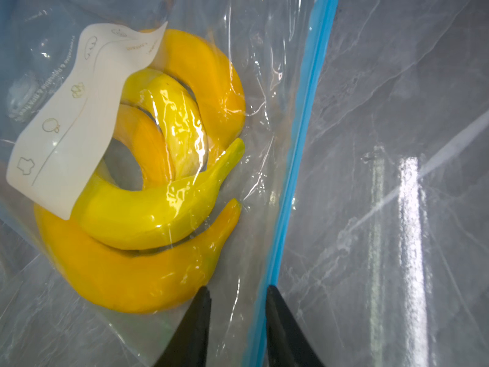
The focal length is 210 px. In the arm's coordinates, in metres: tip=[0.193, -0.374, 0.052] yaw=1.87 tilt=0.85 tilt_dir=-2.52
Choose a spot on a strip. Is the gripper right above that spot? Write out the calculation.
Strip: at (300, 143)
Spot straight below the gripper: (259, 285)
Offset right in the picture ≈ 0.034 m
Offset up in the picture ≈ 0.086 m
Picture right, in the arm's axes = (cos(yaw), sin(yaw)) = (cos(1.87), sin(1.87)) = (-0.295, 0.956)
Picture up, in the arm's axes = (-sin(yaw), cos(yaw)) = (-0.956, -0.295)
Move = offset right × picture right + offset up × picture up = 0.034 × (-0.295, 0.956) + 0.086 × (-0.956, -0.295) = (-0.092, 0.007) m
Target = tip + move = (0.193, -0.374) + (-0.092, 0.007) = (0.101, -0.367) m
Distance to move = √((-0.092)² + 0.007²) = 0.092 m
Lined up (within 0.02 m)? 0.092 ≥ 0.02, so no
